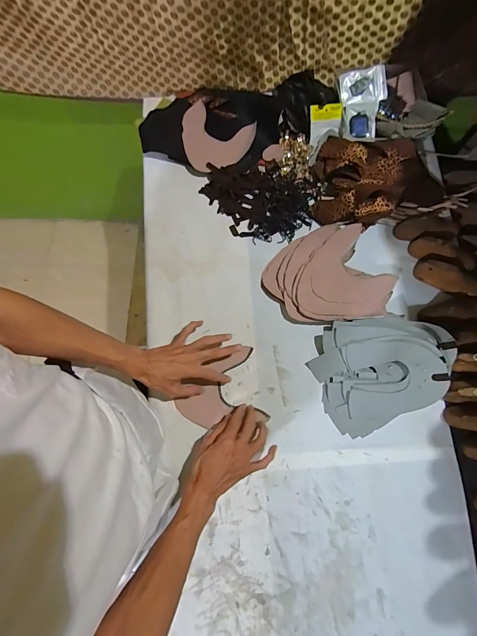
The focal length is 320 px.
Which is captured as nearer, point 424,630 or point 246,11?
point 424,630

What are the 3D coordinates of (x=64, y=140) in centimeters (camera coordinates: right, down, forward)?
(-60.2, -61.7, 111.7)

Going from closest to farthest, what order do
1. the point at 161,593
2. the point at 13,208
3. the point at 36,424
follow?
the point at 36,424 < the point at 161,593 < the point at 13,208

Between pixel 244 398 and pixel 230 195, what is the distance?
17.33 inches

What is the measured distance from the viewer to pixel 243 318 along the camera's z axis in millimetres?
671

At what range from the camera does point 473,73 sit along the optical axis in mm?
842

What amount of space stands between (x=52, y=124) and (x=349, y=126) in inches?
36.74

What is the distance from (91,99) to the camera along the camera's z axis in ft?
2.97

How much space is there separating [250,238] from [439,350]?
42.8 cm

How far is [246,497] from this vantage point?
23.24 inches

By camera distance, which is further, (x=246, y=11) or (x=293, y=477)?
(x=246, y=11)

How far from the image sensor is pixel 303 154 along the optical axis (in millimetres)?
727

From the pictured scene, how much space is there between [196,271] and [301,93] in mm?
447

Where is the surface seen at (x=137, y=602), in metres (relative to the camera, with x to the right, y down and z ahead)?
(-0.114, 0.322, 0.365)

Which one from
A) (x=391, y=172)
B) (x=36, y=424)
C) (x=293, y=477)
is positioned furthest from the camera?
(x=391, y=172)

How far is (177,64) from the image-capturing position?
833mm

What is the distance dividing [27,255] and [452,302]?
1.70 metres

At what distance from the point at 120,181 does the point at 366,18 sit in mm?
954

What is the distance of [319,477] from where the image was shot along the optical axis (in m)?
0.61

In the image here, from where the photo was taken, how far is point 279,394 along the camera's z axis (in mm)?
638

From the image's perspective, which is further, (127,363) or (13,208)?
(13,208)

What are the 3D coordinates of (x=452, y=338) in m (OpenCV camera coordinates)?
(0.388, 0.037, 0.584)

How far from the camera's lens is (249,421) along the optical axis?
573mm
